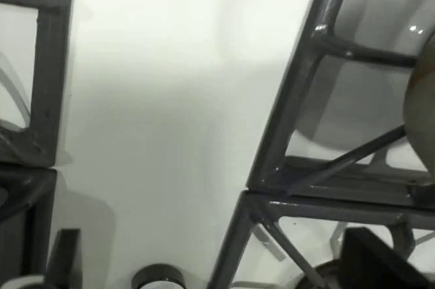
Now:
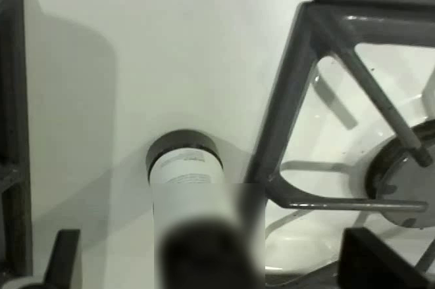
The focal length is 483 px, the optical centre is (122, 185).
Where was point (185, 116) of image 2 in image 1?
[162, 255]
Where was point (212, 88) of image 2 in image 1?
[181, 237]
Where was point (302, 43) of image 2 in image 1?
[243, 215]
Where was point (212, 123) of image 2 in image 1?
[181, 260]
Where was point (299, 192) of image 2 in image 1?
out of view
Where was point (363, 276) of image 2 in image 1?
on the gripper
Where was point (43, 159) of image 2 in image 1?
hidden
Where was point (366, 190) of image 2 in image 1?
out of view
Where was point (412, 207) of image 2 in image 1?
out of view
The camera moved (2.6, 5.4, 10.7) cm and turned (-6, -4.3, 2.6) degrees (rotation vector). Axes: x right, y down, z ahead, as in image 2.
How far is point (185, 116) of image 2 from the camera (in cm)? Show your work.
Same point in image 1: (162, 255)
Lens distortion: small
Corrected for the turn = (162, 255) rotated by (6, 4.3, -2.6) degrees = (200, 202)
Parallax in y = 202 − 116 = 86 px
Pixels from centre = 202 − 185 = 17 px
Depth = (focal length × move down − pixels from centre × move ahead) ÷ parallax = (483 × 5.4 − 17 × 10.7) ÷ 86 = (2608.2 − 181.9) ÷ 86 = 2426.3 ÷ 86 = 28.2 cm
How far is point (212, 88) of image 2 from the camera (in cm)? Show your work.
Same point in image 1: (181, 237)
Lens distortion: small
Corrected for the turn = (181, 237) rotated by (6, 4.3, -2.6) degrees = (219, 183)
Parallax in y = 183 − 88 = 95 px
Pixels from centre = 183 − 185 = -2 px
Depth = (focal length × move down − pixels from centre × move ahead) ÷ parallax = (483 × 5.4 − (-2) × 10.7) ÷ 95 = (2608.2 − (-21.4)) ÷ 95 = 2629.6 ÷ 95 = 27.7 cm
